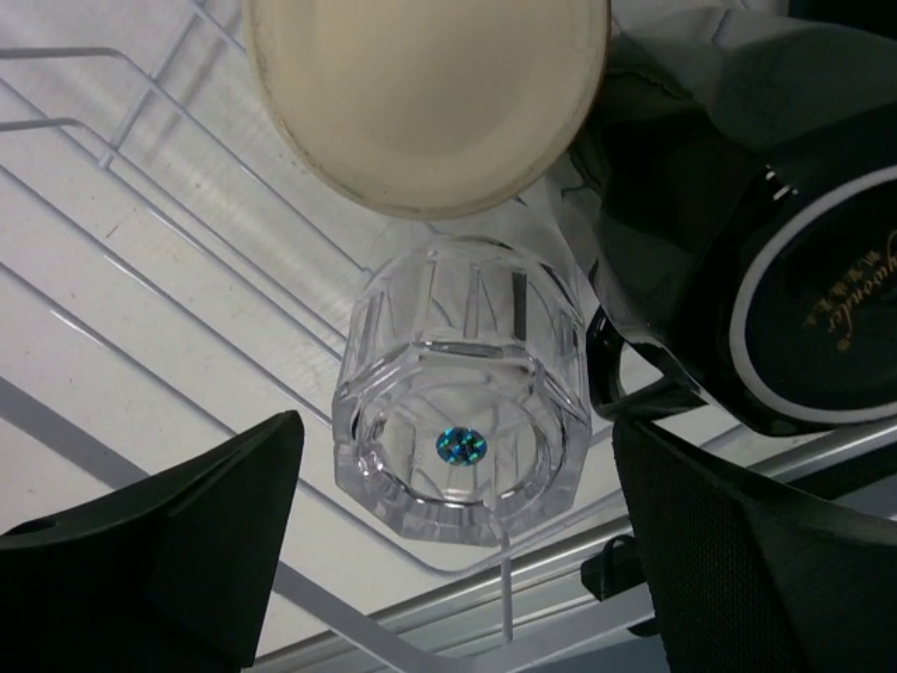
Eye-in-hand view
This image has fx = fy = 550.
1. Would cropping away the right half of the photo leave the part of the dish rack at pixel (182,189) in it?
Yes.
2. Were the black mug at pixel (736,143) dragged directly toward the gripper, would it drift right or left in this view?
Left.
